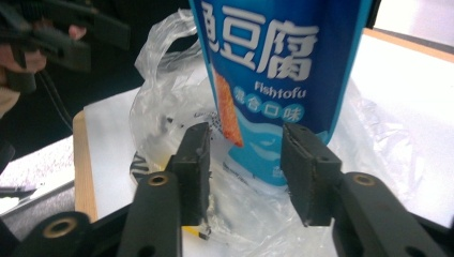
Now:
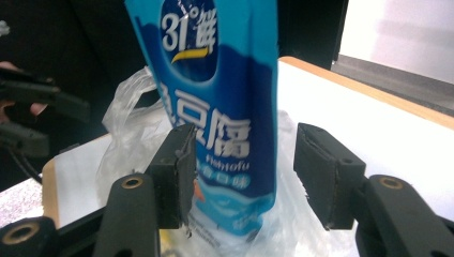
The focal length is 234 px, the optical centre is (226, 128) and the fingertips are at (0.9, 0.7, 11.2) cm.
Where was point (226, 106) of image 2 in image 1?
[290, 10]
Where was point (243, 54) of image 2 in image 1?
out of view
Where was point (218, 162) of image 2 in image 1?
[270, 89]
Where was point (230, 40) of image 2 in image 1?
out of view
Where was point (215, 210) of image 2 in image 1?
[256, 154]
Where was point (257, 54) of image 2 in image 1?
out of view
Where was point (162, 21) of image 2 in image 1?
out of view
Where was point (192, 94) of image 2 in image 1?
[243, 9]
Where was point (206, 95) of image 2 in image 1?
[262, 5]
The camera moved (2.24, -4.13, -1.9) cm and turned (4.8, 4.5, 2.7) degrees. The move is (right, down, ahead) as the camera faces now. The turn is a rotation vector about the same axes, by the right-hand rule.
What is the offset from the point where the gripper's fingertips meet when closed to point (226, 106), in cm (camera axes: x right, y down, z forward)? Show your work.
Same point in image 1: (290, 10)
Lens distortion: small
With the camera's turn undone = (290, 10) rotated by (-4.8, -4.5, -2.7) degrees = (264, 33)
Parallax in y = 33 - 106 = -73 px
Pixels from centre = 33 - 128 = -95 px
Depth = (focal length * move down - pixels from centre * move ahead) / parallax = (234 * (-4.13) - (-95) * (-1.9)) / (-73) = (-966.42 - 180.5) / (-73) = -1146.92 / (-73) = 15.7 cm
Right of the camera = (x - centre x) * depth / focal length = (226 - 226) * 15.7 / 234 = 0.0 cm
Down from the camera = (y - centre y) * depth / focal length = (106 - 128) * 15.7 / 234 = -1.5 cm
From the fingertips = (right, down, depth) - fingertips = (0.0, -1.5, 15.7) - (0.9, 0.7, 11.2) = (-0.9, -2.2, 4.5) cm
Is that point where the fingertips would close? no
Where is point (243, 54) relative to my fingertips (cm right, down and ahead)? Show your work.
Same point in image 1: out of view, so can't triangulate
Estimated depth: about 13.0 cm
Right of the camera = (x - centre x) * depth / focal length = (243 - 226) * 13.0 / 234 = 0.9 cm
Down from the camera = (y - centre y) * depth / focal length = (54 - 128) * 13.0 / 234 = -4.1 cm
From the fingertips = (right, down, depth) - fingertips = (0.9, -4.1, 13.0) - (0.9, 0.7, 11.2) = (0.0, -4.8, 1.8) cm
Is that point where the fingertips would close? no
